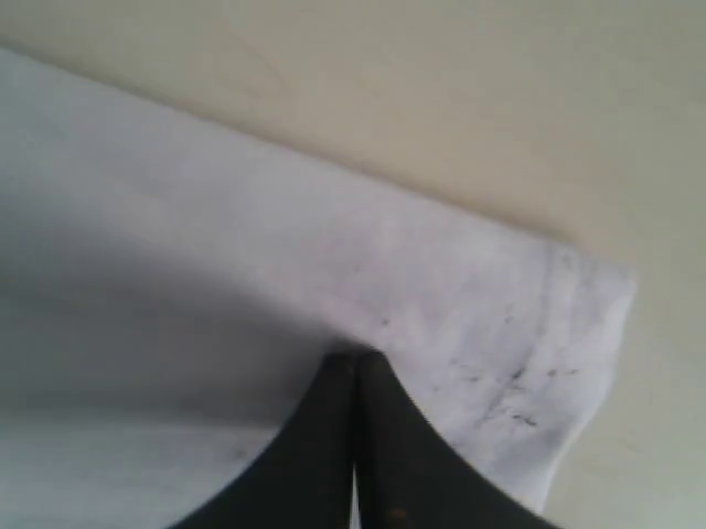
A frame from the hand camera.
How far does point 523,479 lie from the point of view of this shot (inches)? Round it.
About 5in from the camera.
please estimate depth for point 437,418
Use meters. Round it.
Approximately 0.12m.
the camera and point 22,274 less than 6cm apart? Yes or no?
no
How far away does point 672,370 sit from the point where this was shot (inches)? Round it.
That's 5in.
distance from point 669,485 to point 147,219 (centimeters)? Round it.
About 13cm apart.
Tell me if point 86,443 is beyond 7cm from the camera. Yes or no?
yes
